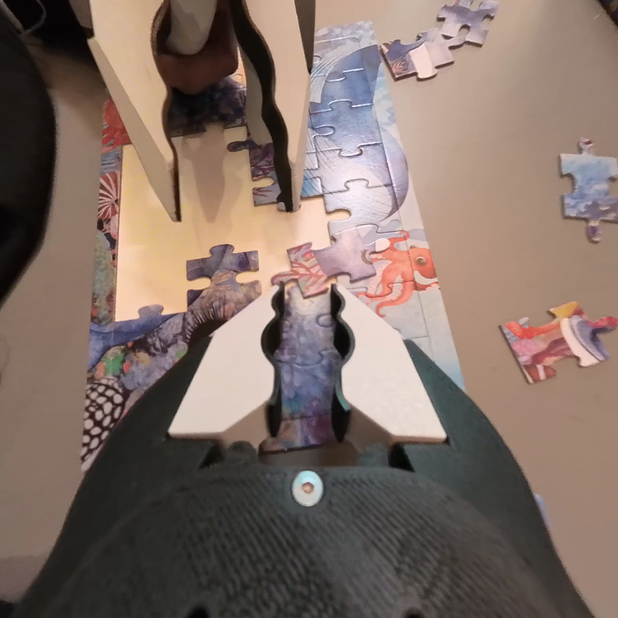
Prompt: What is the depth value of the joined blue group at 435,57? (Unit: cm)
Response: 19.7 cm

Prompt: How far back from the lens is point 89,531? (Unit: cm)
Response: 4.7 cm

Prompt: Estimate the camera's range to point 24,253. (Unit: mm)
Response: 172 mm

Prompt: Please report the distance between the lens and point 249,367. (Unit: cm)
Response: 8.1 cm

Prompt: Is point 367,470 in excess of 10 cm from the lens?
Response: no

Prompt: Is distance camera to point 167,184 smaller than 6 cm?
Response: no

